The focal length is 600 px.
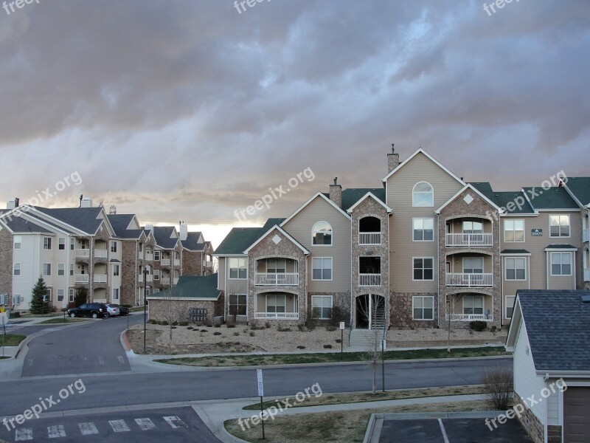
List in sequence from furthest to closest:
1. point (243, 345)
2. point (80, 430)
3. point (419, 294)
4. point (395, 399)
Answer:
point (419, 294) > point (243, 345) > point (395, 399) > point (80, 430)

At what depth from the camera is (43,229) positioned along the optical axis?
5912cm

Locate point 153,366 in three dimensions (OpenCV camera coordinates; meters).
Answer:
(-7.23, 7.38, 30.72)

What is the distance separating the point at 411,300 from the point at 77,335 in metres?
23.1

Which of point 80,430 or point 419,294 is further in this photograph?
point 419,294

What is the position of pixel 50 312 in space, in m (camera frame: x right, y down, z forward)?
(-23.14, 8.62, 57.12)

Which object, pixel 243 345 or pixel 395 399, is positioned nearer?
pixel 395 399

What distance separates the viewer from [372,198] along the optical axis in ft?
137

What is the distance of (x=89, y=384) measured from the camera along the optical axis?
26.3 metres

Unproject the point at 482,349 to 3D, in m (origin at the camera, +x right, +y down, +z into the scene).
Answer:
(10.82, 7.37, 34.78)

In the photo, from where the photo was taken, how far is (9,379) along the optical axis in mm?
27562

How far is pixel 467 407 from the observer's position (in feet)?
65.3

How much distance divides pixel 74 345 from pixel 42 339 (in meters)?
4.05

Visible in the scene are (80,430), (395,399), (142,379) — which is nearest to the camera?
(80,430)

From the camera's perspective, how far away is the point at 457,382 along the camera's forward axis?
26.0 m

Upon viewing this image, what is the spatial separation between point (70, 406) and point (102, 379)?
5291mm

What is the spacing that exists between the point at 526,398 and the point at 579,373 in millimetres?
2799

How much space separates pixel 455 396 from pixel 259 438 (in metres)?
8.64

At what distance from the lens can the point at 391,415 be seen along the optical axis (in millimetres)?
19062

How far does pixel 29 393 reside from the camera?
24.2 meters

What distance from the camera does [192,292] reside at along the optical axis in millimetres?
46281

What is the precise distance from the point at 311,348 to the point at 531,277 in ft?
57.3
